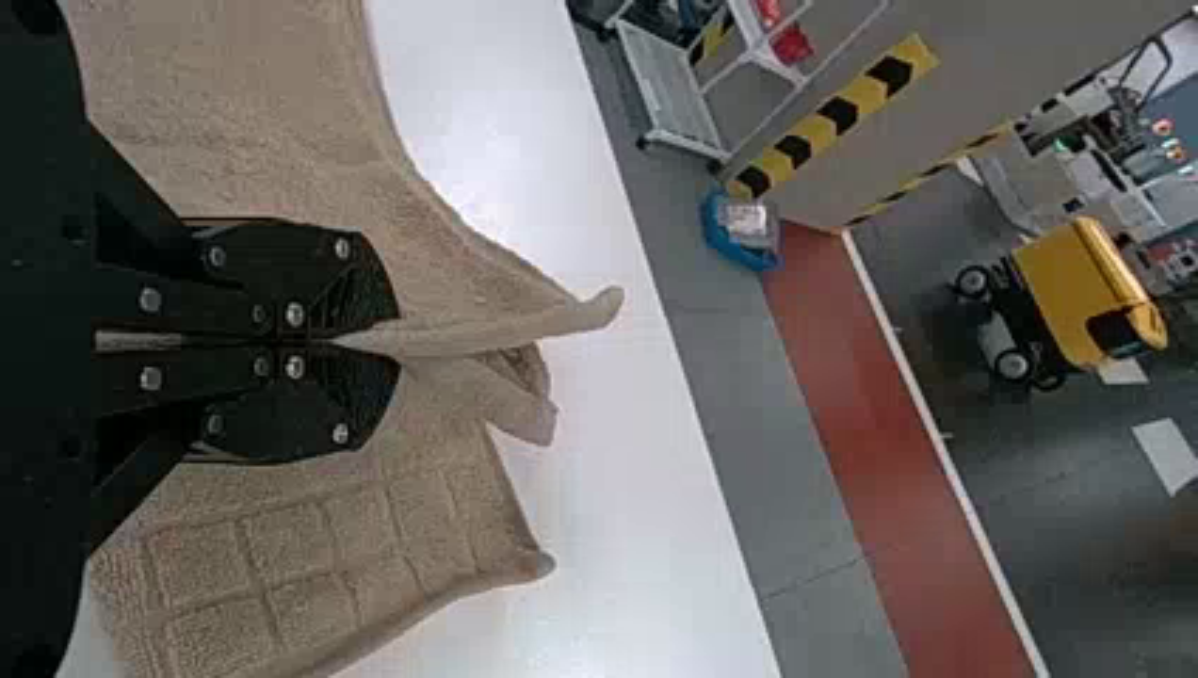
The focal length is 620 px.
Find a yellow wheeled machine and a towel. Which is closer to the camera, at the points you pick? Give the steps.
Yellow wheeled machine: pixel (1075, 317), depth ~ 319.4 cm
Towel: pixel (272, 569), depth ~ 23.5 cm
Comparison: 23.5 < 319.4
Answer: towel
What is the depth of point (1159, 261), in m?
8.403
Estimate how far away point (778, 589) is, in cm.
159.7
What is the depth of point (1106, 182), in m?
7.077
